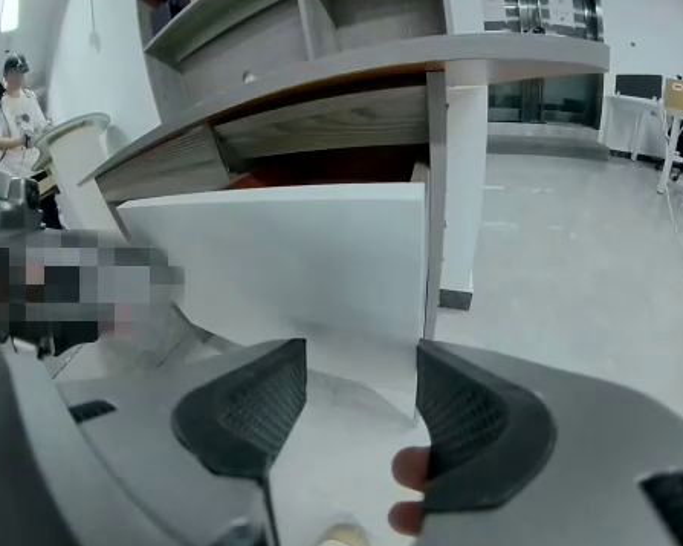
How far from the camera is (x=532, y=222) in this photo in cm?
103.5

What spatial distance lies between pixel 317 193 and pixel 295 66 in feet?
0.24

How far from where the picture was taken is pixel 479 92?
351mm

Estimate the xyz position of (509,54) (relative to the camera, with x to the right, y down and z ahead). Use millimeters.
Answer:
(67, -84, 53)

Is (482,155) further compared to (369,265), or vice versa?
(482,155)

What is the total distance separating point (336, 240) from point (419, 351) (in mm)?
65

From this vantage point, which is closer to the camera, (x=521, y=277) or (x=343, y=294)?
(x=343, y=294)

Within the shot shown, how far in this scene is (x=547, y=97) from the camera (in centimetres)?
160.4

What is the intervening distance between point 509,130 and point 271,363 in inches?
127.54

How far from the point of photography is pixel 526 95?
67.46 inches

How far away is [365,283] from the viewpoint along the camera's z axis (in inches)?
3.90

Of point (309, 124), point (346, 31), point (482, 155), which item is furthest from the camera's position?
point (482, 155)

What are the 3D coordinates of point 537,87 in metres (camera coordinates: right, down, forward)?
(2.273, -2.040, 1.597)

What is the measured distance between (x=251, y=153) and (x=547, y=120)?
342.7 cm

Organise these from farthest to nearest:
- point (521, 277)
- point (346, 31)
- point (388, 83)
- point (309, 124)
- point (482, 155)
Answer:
point (521, 277)
point (482, 155)
point (346, 31)
point (309, 124)
point (388, 83)

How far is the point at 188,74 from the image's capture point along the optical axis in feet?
1.72

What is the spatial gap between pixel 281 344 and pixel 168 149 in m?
0.28

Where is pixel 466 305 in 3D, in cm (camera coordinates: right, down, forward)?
(43.5, 12.4, 75.4)

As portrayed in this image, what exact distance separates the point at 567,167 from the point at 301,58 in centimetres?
251.1

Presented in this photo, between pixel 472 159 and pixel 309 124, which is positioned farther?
pixel 472 159

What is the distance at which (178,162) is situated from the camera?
23.5cm

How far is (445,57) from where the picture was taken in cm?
6.4

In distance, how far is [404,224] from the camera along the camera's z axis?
0.08 meters
